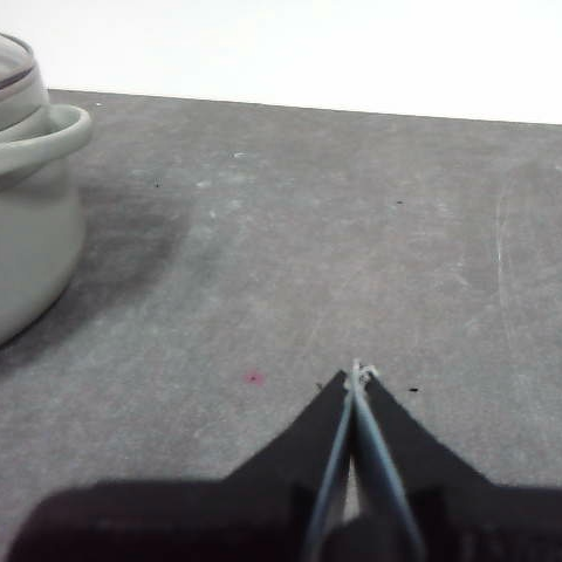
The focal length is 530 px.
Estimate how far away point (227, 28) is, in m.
0.67
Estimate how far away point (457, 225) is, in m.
0.46
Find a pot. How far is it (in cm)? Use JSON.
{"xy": [15, 212], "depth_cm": 25.9}
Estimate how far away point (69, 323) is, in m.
0.32
